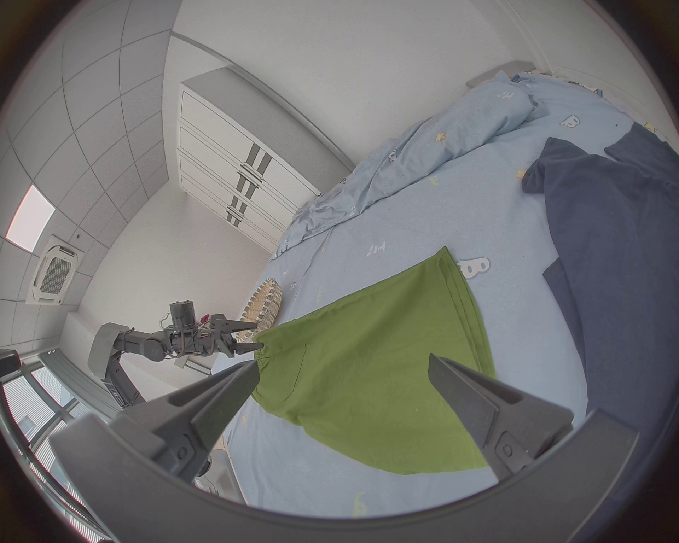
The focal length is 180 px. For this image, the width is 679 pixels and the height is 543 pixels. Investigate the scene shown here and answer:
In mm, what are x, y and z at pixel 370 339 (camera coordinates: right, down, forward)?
(46, 94, 249)

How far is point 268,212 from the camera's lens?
1.812 metres

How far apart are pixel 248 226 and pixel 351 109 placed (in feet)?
5.960

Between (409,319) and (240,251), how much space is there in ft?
12.476

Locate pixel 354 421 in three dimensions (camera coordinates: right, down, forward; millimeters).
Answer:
(19, 181, 185)

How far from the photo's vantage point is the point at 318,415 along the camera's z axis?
219 millimetres

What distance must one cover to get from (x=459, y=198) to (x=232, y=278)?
377.3cm

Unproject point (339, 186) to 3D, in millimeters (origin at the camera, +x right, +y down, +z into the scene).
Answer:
(8, -497, 1003)

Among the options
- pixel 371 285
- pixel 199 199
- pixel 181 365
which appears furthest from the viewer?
pixel 181 365

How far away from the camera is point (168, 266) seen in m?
2.597

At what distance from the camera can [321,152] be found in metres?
1.438

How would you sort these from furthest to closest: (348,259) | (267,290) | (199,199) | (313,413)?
(199,199)
(267,290)
(348,259)
(313,413)

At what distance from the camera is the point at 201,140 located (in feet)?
3.845

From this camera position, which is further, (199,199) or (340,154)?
(199,199)

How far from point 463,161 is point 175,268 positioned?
4.011 metres

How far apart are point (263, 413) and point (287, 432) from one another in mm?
128

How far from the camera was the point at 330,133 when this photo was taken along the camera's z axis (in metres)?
1.369

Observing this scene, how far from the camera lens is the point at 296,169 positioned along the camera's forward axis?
1249 mm

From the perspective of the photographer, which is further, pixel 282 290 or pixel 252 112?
pixel 252 112

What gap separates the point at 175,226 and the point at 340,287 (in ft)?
13.017

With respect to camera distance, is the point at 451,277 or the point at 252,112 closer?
the point at 451,277

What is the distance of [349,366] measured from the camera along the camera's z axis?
0.810ft

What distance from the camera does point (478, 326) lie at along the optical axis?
17.2 cm
